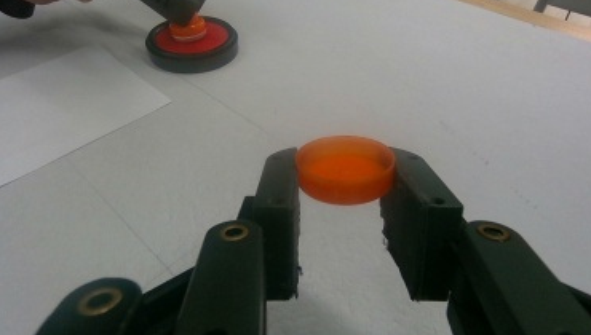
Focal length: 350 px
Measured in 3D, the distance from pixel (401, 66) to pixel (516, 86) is 8.8 cm.
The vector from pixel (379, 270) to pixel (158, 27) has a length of 24.6 cm.
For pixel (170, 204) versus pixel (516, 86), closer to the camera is pixel (170, 204).
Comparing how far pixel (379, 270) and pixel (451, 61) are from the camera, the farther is pixel (451, 61).
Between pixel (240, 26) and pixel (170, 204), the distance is 19.4 cm.
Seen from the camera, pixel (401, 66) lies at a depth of 27.1 cm.
